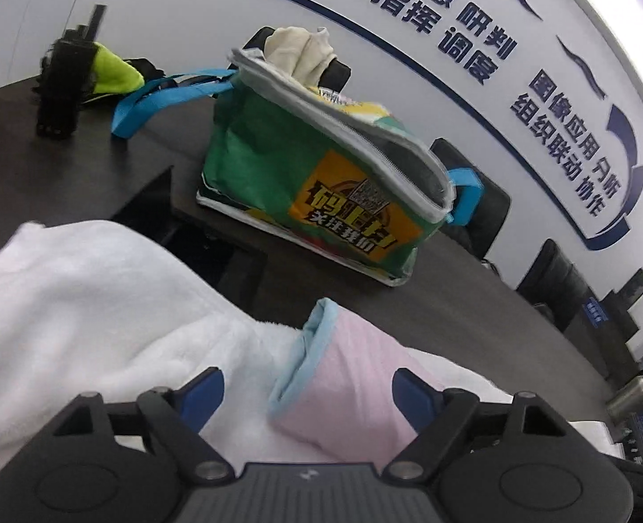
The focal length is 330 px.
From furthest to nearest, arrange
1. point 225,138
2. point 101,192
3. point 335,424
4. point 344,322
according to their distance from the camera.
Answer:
point 225,138, point 101,192, point 344,322, point 335,424

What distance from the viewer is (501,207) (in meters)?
1.359

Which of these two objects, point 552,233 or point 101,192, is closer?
point 101,192

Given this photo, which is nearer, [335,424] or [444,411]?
[444,411]

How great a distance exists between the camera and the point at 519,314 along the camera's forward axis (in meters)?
0.697

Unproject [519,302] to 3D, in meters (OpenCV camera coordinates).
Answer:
(0.535, 0.099, 0.772)

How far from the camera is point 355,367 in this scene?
168mm

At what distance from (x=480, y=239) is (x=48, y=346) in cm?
152.7

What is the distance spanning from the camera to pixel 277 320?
0.263 metres

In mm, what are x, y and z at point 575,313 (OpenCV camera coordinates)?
(1367, 235, 1376)

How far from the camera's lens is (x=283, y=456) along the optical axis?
170 millimetres

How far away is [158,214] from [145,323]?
14.9 centimetres

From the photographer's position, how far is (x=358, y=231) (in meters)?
0.340

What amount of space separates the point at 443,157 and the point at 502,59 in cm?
127.6

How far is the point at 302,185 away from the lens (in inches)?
12.50

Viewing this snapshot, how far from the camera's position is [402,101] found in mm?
1983

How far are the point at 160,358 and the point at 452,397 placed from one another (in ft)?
0.448

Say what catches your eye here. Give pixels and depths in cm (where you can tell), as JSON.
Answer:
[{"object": "green zip bag", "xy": [319, 178], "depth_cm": 31.2}, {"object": "light blue cuff", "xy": [306, 351]}, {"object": "dark table", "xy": [444, 293], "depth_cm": 48.8}, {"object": "white fleece garment", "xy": [66, 311], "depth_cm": 10.9}]
